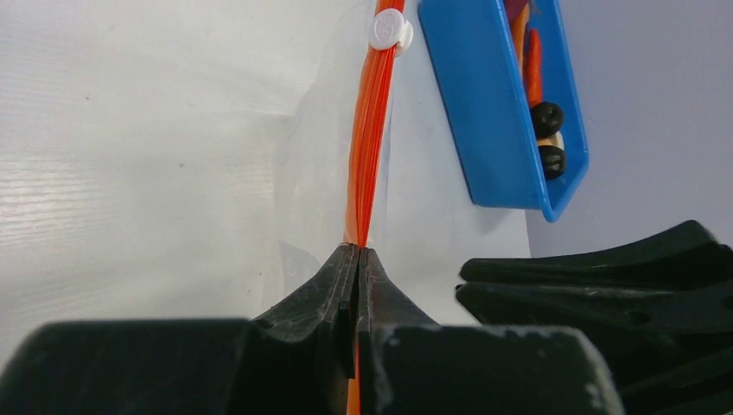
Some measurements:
Input: Give the depth of point (594, 379) relative to the camera. I need it in millimeters.
Output: 32
Input: By how much does the camera's distance to point (529, 267) exceed its distance to point (561, 296) (millimeters)?
Output: 28
Input: Tell me the distance from the camera to point (286, 73). I need it in millimeters.
Output: 364
